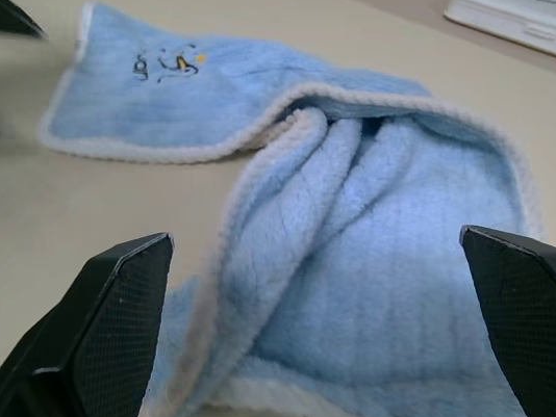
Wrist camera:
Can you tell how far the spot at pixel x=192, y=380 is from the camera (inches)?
It's about 4.6 in away.
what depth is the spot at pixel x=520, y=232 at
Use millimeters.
The spot at pixel x=520, y=232 sits about 189 mm away.
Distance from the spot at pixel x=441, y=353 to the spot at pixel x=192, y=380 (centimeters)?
Just about 8.5 cm.
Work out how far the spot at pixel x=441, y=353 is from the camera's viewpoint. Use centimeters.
Approximately 14.1 cm.
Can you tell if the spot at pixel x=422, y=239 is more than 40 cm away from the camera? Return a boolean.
False
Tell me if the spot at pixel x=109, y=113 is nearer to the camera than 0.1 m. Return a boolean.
False
